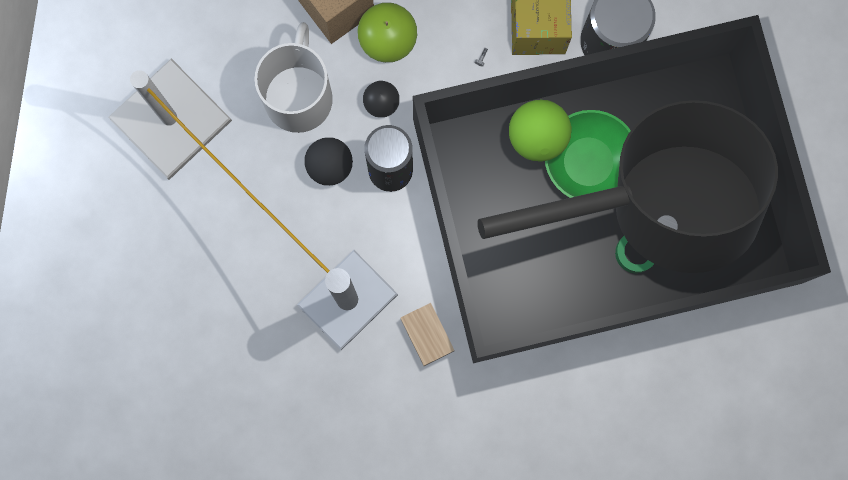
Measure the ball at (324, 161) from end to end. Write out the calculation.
Actual span ≈ 5.4 cm
Opposite edges: (305, 166), (351, 156)
Span in pixels = √((351 − 305)² + (166 − 156)²) = 47 px
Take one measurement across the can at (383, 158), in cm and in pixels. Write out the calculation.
Actual span ≈ 5.1 cm
Opposite edges: (366, 158), (412, 158)
Span in pixels = 412 − 366 = 46 px
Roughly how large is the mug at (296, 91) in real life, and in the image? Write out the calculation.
Actual span ≈ 10.6 cm
Opposite edges: (277, 46), (312, 128)
Span in pixels = √((312 − 277)² + (128 − 46)²) = 89 px
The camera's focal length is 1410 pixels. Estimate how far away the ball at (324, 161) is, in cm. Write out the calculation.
Depth = focal length × actual span / span in pixels = 1410 × 5.4 / 47 = 162.0 cm
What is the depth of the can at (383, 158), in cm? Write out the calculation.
Depth = focal length × actual span / span in pixels = 1410 × 5.1 / 46 = 156.3 cm
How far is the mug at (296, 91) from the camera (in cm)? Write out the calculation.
Depth = focal length × actual span / span in pixels = 1410 × 10.6 / 89 = 167.9 cm
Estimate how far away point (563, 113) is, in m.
1.601
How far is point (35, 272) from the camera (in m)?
1.666
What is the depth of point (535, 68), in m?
1.580
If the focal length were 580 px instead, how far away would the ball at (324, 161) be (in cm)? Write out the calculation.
Depth = focal length × actual span / span in pixels = 580 × 5.4 / 47 = 66.6 cm
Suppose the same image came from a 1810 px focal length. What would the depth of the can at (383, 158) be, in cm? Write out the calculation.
Depth = focal length × actual span / span in pixels = 1810 × 5.1 / 46 = 200.7 cm
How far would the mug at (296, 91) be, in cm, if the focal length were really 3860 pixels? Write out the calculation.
Depth = focal length × actual span / span in pixels = 3860 × 10.6 / 89 = 459.7 cm
